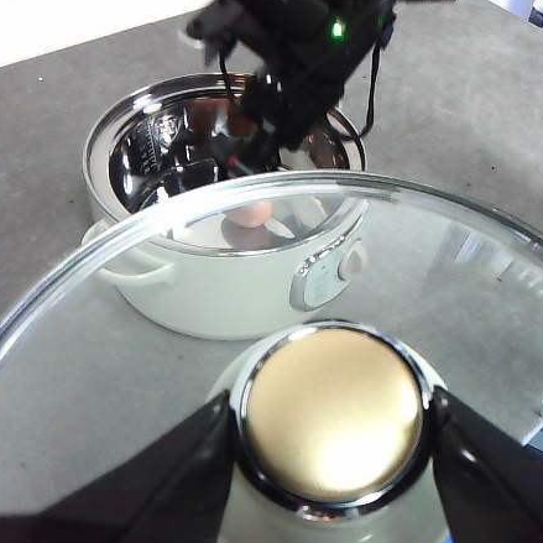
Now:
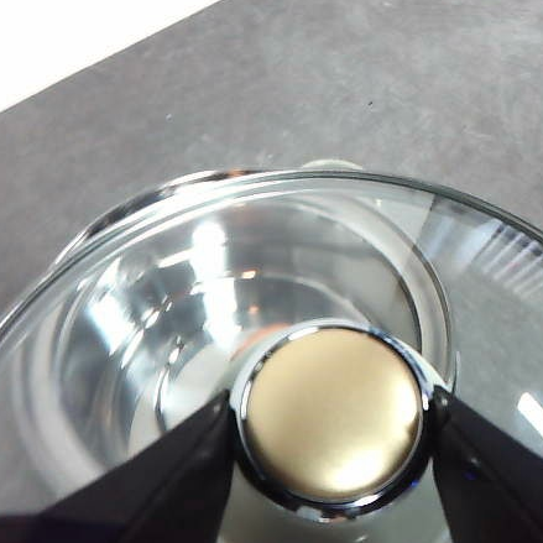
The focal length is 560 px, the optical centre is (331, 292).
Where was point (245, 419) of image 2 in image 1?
moved
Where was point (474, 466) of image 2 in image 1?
on the gripper
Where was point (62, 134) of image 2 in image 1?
[123, 63]
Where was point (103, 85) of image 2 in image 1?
[159, 36]
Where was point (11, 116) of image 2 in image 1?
[86, 46]
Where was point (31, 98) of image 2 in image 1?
[103, 36]
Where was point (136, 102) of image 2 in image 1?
[183, 50]
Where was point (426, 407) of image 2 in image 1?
on the gripper
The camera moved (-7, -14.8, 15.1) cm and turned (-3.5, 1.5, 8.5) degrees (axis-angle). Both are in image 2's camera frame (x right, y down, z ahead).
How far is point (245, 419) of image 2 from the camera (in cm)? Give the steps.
In image 1: it moved, so can't triangulate
Depth by eye: about 11.1 cm
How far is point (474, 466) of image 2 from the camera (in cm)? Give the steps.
In image 1: it moves with the camera, so can't triangulate
Depth by eye: about 9.6 cm
